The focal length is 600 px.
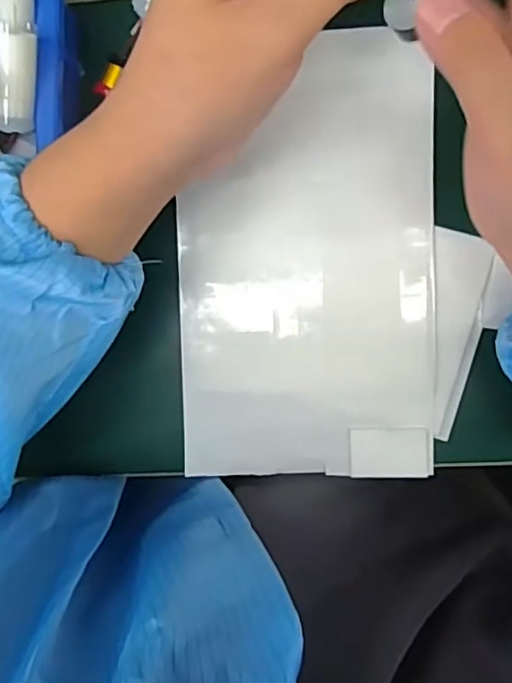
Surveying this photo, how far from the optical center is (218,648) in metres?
0.235

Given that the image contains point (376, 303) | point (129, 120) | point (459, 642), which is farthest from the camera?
point (376, 303)

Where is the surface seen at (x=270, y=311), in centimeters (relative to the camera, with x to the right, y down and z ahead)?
(0.9, -1.9, 36.1)

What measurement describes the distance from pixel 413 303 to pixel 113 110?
0.201 metres

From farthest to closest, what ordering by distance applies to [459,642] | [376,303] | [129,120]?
[376,303], [459,642], [129,120]

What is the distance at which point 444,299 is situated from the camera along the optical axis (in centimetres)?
35.0

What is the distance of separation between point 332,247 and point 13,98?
18.9 cm

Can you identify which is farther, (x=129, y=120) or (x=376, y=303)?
(x=376, y=303)

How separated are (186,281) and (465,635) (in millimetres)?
233

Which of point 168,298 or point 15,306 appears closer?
point 15,306

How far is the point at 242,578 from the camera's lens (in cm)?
27.6

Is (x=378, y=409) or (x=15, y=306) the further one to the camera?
(x=378, y=409)

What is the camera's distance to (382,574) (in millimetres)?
314

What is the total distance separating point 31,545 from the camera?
29.4 cm

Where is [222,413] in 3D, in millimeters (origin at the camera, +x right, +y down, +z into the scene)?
(-20, 43, 372)

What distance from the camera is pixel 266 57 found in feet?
0.692

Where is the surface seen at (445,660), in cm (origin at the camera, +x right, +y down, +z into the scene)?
(8.0, 13.3, 26.3)

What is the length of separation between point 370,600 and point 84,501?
16.5 centimetres

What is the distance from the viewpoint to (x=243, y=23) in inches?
8.04

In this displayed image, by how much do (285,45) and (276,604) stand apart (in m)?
0.223

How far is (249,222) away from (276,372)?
9.2 cm

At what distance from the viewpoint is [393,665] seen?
25.0cm

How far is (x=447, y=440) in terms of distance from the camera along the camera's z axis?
363 mm
